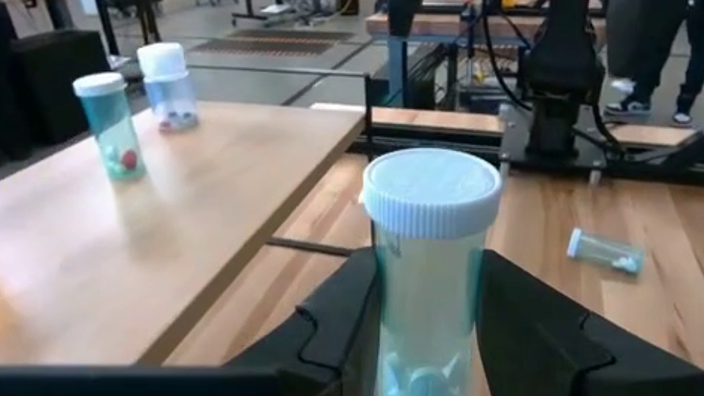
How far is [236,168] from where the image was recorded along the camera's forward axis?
0.331m

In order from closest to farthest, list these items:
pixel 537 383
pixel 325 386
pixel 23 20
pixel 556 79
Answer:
pixel 325 386 → pixel 537 383 → pixel 556 79 → pixel 23 20

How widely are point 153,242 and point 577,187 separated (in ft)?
1.574

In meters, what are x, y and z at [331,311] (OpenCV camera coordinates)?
(-0.003, 0.017, 0.074)

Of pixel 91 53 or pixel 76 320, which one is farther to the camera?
pixel 91 53

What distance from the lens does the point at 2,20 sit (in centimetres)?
253.9

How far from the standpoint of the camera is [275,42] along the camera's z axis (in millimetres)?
4649

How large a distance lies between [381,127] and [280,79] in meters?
3.129

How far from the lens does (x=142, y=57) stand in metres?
0.377

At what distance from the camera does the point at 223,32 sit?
5003 millimetres

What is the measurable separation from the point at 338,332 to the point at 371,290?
17 millimetres

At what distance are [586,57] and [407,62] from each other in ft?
4.069

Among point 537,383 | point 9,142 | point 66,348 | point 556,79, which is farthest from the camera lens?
point 9,142

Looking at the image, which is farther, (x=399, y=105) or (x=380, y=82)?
(x=380, y=82)

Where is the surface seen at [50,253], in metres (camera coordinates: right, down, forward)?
(-0.156, 0.028, 0.262)

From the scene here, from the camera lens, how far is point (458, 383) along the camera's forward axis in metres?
0.105

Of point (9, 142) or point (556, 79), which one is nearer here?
point (556, 79)

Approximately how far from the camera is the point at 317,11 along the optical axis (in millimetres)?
5344

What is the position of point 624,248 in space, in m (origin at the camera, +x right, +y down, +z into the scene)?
(0.249, 0.047, 0.424)

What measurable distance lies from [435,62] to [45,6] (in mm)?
2908

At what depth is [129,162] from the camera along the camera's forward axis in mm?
328

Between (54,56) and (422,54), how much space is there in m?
2.071

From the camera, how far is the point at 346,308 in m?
0.075
